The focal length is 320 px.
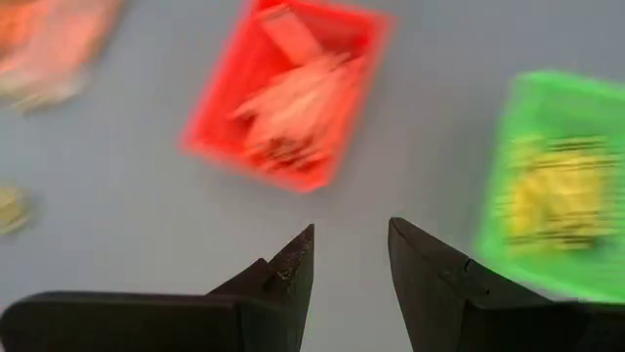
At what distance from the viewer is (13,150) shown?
1.024ft

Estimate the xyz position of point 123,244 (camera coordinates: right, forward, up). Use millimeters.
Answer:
(-175, 287, -60)

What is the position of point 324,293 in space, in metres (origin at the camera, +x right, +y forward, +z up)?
(0.008, 0.268, -0.097)

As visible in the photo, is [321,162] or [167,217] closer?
[321,162]

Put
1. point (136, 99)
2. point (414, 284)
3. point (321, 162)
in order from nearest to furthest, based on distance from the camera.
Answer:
point (414, 284)
point (321, 162)
point (136, 99)

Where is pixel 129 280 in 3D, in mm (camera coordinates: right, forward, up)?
(-166, 280, -90)

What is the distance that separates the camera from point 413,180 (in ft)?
0.932

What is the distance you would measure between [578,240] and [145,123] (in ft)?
1.313

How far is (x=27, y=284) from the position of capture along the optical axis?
0.931 ft

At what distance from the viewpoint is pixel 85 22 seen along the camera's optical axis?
0.315 metres

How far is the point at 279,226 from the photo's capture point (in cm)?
28.2

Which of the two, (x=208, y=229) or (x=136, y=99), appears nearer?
(x=208, y=229)

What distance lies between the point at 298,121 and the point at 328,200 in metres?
0.075

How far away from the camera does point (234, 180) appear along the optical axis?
29.3 centimetres

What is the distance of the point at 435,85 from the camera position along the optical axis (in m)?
0.302

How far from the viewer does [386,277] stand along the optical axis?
268 millimetres

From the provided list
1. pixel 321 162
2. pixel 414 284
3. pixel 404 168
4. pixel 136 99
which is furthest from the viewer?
pixel 136 99

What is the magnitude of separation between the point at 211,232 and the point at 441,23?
30.2 cm

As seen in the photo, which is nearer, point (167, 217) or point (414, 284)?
point (414, 284)

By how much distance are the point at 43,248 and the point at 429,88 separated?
1.286 ft

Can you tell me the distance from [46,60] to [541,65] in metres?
0.483

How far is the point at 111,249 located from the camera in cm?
28.6
